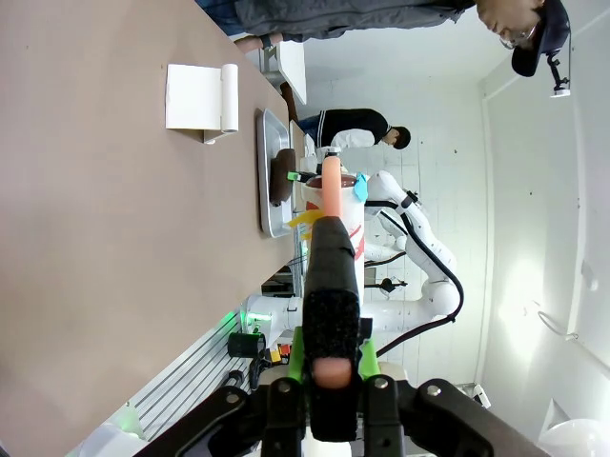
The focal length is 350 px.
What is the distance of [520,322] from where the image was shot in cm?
268.4

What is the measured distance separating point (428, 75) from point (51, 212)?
150.67 inches

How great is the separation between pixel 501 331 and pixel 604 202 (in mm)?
2055

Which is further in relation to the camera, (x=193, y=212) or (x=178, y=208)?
(x=193, y=212)

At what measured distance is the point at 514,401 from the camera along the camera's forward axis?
8.547 feet

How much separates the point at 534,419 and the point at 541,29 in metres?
2.920

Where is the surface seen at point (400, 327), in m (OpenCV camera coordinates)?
(0.303, 0.298, 1.044)

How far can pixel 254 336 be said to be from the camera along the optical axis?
104.3cm

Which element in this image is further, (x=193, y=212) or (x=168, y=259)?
(x=193, y=212)

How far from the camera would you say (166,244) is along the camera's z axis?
464 mm

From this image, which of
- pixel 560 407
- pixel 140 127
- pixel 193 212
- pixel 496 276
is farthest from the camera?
pixel 496 276

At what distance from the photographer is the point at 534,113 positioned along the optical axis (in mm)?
2259

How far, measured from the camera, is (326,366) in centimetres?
11.1

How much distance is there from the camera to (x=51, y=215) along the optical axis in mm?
260

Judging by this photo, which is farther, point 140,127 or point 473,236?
point 473,236

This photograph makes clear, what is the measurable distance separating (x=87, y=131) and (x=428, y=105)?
12.322 feet

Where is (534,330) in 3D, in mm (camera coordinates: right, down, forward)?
(1934, 819, 2401)

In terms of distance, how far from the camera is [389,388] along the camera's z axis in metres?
0.098

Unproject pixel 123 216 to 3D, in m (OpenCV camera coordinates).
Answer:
(-0.214, -0.020, 0.369)

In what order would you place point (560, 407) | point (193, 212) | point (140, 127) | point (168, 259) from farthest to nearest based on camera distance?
point (560, 407) > point (193, 212) > point (168, 259) > point (140, 127)

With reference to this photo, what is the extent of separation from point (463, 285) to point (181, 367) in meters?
3.551

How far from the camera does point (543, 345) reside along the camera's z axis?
2216mm

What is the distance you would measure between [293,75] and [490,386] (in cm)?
372.5
